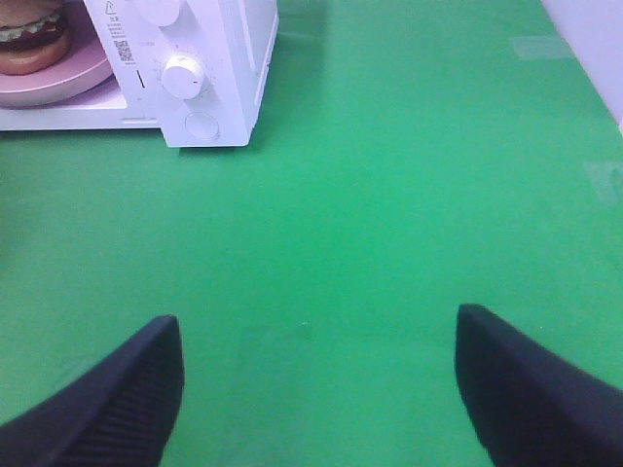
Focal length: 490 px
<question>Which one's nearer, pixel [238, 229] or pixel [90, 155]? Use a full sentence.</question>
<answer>In the comparison between pixel [238, 229] and pixel [90, 155], the closer to the camera is pixel [238, 229].</answer>
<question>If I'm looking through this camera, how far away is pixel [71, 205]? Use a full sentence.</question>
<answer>The z-distance from the camera to pixel [71, 205] is 50.6 cm.</answer>
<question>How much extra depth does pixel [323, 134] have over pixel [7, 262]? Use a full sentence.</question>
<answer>The additional distance from the camera to pixel [323, 134], beyond pixel [7, 262], is 9.1 cm.</answer>
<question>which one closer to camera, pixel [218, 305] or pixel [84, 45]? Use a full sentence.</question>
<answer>Looking at pixel [218, 305] and pixel [84, 45], the camera sits closer to pixel [218, 305].</answer>
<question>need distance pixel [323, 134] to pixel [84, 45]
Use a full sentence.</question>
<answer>Measured point to point, pixel [323, 134] and pixel [84, 45] are 30.6 cm apart.</answer>
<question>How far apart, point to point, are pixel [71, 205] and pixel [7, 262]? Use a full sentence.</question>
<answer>Going straight from pixel [71, 205] to pixel [7, 262] covers 7.9 cm.</answer>
